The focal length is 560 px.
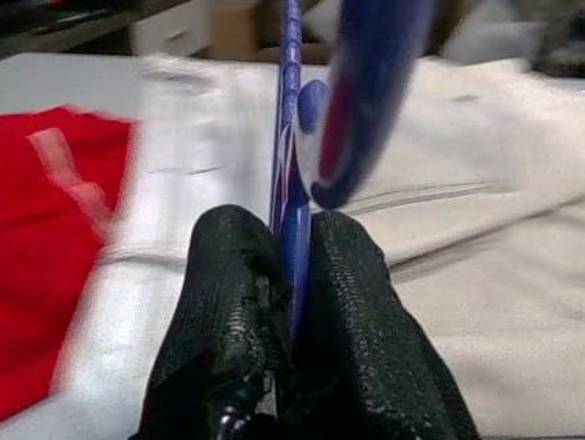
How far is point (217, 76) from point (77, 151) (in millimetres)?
121

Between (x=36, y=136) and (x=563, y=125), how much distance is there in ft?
1.320

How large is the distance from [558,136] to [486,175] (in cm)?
11.2

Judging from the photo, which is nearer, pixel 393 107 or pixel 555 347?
pixel 393 107

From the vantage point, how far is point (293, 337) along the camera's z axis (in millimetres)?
75

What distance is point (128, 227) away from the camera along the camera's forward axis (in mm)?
313

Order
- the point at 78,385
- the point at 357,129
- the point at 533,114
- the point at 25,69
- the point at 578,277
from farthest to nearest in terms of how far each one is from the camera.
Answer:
the point at 25,69
the point at 533,114
the point at 578,277
the point at 78,385
the point at 357,129

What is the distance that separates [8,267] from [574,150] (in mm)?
389

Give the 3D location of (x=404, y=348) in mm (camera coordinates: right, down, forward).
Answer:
(13, 15, 66)

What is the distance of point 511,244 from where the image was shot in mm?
335

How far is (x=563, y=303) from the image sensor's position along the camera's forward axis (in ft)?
0.945

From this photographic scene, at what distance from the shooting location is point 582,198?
1.288ft

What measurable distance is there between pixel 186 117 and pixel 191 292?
1.111ft

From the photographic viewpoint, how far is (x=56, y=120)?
44.1 cm

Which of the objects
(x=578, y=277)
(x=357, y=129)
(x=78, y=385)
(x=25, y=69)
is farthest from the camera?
(x=25, y=69)

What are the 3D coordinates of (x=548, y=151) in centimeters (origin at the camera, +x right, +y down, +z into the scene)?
(17.8, -4.8, 40.5)

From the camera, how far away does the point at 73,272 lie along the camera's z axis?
282 mm

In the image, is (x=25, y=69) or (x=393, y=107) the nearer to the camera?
(x=393, y=107)

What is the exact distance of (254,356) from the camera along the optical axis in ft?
0.200

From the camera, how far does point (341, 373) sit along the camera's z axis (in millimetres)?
64

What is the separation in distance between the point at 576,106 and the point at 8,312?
1.570ft

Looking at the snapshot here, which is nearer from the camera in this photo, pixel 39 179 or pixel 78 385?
pixel 78 385

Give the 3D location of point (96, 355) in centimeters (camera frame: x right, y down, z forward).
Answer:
(-8.1, 5.6, 22.5)
